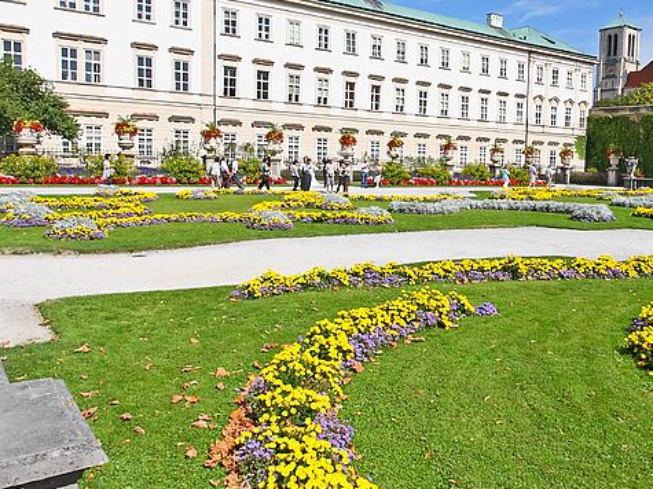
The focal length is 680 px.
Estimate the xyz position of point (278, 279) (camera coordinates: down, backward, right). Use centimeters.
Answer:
(51, -996, -66)

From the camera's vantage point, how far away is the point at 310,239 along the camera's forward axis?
52.3 ft

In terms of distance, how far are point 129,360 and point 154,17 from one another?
4575 cm

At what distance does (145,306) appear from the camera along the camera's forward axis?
8.94 metres

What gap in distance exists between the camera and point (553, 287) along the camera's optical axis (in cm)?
1005

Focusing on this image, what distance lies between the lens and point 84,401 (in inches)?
226

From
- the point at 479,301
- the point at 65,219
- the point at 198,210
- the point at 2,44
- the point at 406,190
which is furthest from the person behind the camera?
the point at 2,44

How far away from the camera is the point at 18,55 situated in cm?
4408

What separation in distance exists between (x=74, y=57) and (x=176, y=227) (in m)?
32.9

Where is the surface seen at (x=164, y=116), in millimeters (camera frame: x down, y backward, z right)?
(-8813, -48608, -10922)

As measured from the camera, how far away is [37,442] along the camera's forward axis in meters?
2.02

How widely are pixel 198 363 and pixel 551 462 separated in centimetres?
354

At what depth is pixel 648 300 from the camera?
30.2ft

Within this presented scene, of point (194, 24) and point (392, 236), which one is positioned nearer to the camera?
point (392, 236)

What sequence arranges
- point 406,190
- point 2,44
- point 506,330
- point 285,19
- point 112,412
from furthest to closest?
1. point 285,19
2. point 2,44
3. point 406,190
4. point 506,330
5. point 112,412

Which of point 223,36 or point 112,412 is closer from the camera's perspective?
point 112,412

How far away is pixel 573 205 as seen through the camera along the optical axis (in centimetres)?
2218

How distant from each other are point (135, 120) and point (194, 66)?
19.8 feet

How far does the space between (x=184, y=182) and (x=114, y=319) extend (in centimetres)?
3085

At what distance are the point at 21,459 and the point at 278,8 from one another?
5476 centimetres

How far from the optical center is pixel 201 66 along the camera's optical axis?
50.1 metres

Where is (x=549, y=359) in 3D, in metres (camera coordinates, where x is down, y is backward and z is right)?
(1.17, -6.69, 2.28)

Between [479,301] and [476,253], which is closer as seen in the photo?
[479,301]
